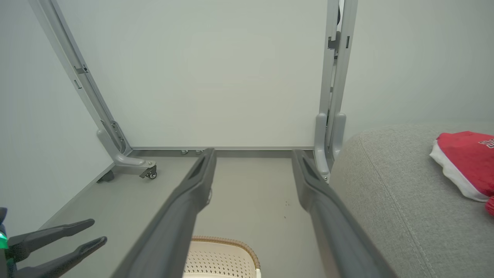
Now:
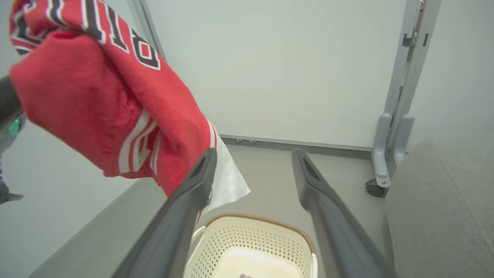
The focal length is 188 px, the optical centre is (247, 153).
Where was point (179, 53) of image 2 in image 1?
[102, 58]
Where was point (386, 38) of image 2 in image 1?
[312, 40]
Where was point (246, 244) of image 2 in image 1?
[192, 268]
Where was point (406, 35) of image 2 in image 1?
[330, 38]
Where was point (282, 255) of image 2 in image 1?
[228, 273]
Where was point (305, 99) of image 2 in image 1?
[245, 103]
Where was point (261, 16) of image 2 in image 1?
[188, 17]
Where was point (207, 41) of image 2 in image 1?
[132, 43]
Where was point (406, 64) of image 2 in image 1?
[333, 65]
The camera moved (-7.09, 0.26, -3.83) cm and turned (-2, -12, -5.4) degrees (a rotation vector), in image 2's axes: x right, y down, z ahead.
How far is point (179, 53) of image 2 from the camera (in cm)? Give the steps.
In image 1: (102, 58)
Lens distortion: too large to triangulate
Estimated depth ≈ 88.9 cm
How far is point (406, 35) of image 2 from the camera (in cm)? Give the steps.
In image 1: (330, 38)
Lens distortion: too large to triangulate
Estimated depth ≈ 55.6 cm
